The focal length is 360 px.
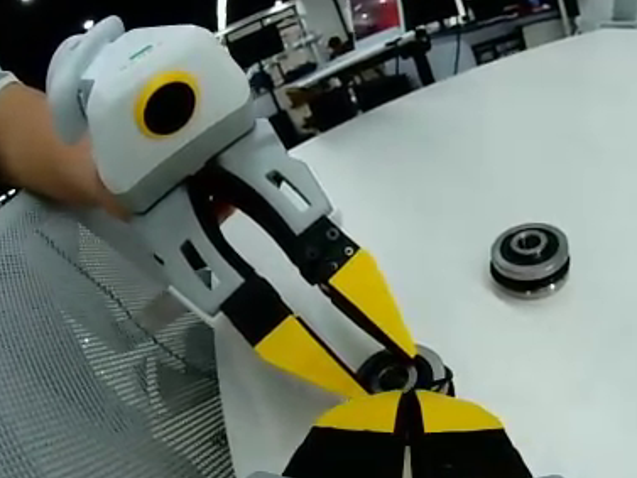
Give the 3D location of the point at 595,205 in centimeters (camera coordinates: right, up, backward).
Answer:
(17.6, 2.0, -17.8)

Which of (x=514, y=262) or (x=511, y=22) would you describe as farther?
(x=511, y=22)

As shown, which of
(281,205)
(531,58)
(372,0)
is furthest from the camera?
(372,0)

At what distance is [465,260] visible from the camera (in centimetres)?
20.0

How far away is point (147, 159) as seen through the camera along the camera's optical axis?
128 millimetres

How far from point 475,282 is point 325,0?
5632 mm

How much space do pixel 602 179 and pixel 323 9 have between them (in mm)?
5521

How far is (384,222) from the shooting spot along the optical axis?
27.8cm

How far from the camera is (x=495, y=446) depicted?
0.064 metres

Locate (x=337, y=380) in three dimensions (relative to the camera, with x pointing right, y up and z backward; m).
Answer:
(0.005, -0.053, -0.128)

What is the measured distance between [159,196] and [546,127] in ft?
1.137

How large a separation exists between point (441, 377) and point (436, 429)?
0.185 feet

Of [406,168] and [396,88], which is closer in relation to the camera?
[406,168]

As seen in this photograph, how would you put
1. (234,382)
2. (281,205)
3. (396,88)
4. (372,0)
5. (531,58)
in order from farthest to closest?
1. (396,88)
2. (372,0)
3. (531,58)
4. (234,382)
5. (281,205)

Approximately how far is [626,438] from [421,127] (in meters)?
0.423

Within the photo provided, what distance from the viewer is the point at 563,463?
3.39 inches

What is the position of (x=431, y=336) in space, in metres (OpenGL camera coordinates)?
(0.054, -0.050, -0.167)

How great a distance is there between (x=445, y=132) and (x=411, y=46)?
40.2cm

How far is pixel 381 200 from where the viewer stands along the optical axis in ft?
1.027

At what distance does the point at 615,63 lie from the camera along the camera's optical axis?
0.383 meters

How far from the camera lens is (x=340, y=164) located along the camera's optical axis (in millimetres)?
438

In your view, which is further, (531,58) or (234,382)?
(531,58)

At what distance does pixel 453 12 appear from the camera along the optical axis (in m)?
2.225
